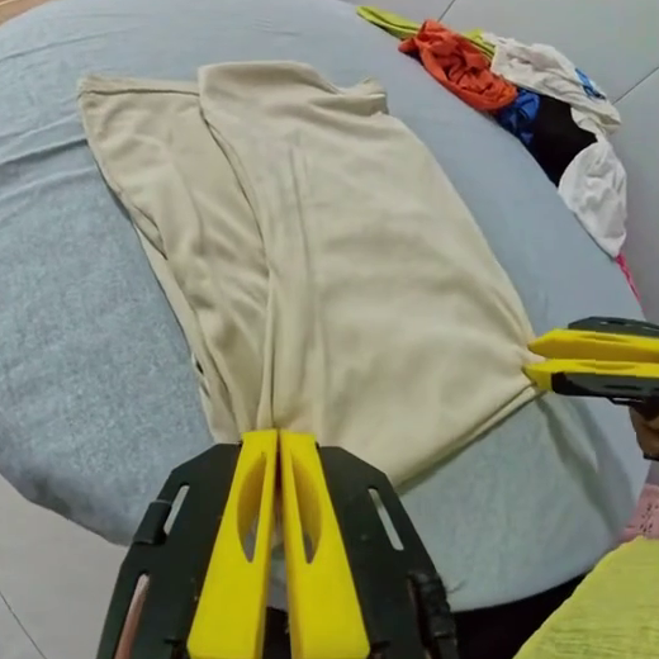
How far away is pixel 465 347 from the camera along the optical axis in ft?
0.876

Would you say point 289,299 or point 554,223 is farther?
point 554,223

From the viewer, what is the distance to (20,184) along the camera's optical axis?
18.9 centimetres

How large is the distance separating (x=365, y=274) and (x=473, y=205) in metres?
0.235

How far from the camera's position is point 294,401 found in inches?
6.91

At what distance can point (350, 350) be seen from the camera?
21.1 centimetres

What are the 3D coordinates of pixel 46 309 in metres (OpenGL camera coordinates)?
(-0.150, 0.022, -0.159)

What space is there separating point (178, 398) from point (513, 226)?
44.9 cm

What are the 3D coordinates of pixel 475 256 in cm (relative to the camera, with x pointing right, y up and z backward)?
(13.9, 7.5, -33.6)

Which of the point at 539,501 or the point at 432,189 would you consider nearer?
the point at 539,501

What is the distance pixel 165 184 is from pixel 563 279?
48.3 cm

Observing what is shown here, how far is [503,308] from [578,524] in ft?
0.714

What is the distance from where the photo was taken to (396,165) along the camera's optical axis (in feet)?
1.122

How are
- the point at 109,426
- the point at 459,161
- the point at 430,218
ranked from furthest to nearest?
the point at 459,161 > the point at 430,218 > the point at 109,426

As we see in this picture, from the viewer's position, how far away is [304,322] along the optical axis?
0.200 meters

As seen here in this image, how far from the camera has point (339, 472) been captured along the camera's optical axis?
0.097 metres

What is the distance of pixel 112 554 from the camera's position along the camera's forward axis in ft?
2.175

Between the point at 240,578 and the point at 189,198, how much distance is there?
21.5cm

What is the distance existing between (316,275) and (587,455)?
0.334 m

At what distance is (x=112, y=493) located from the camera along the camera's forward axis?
0.131m

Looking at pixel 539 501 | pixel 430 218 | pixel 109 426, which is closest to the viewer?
pixel 109 426

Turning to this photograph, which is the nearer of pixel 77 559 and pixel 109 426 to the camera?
pixel 109 426

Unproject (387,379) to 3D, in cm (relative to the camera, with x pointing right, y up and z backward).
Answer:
(3.5, -2.9, -21.6)
